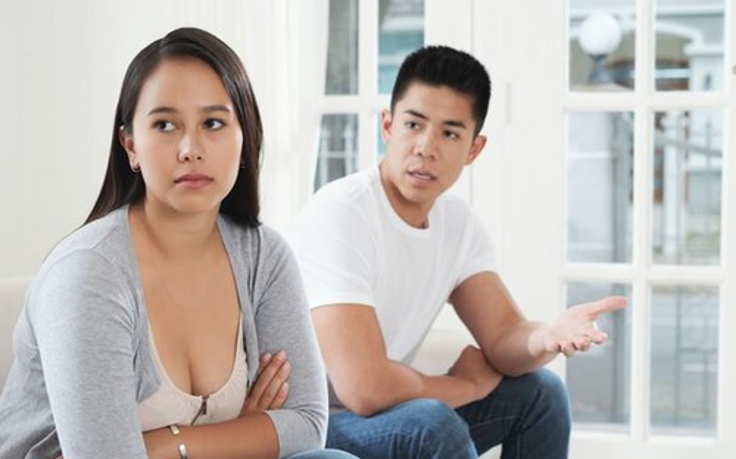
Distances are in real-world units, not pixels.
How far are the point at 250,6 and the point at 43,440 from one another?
2.00m

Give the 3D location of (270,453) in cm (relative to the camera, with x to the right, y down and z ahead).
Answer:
(-13, 31, 174)

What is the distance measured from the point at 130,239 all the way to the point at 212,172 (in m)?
0.14

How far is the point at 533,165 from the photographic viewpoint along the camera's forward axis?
341 cm

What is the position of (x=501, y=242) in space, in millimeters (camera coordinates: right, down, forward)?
(357, 34, 3432)

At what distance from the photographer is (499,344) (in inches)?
95.4

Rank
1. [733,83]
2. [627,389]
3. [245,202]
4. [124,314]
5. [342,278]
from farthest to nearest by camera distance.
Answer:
1. [627,389]
2. [733,83]
3. [342,278]
4. [245,202]
5. [124,314]

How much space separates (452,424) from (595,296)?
5.24 ft

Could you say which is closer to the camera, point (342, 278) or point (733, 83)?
point (342, 278)

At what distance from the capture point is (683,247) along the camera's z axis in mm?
3545

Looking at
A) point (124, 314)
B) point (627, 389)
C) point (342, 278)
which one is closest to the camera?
point (124, 314)

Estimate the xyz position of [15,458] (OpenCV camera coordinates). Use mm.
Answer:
(-446, 290, 1603)

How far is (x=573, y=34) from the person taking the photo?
3.47 meters

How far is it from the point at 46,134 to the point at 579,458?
1.75 m

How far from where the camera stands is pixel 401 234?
2.45 m

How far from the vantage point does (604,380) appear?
4056 millimetres

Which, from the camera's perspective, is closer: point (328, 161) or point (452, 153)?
point (452, 153)

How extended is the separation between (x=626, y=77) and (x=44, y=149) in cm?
164

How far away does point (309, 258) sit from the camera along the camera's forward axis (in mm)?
2324

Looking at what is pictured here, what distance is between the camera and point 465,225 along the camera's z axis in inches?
102

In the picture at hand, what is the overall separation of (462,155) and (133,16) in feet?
4.73

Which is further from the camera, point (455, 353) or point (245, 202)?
point (455, 353)

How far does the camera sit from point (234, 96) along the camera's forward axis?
179cm
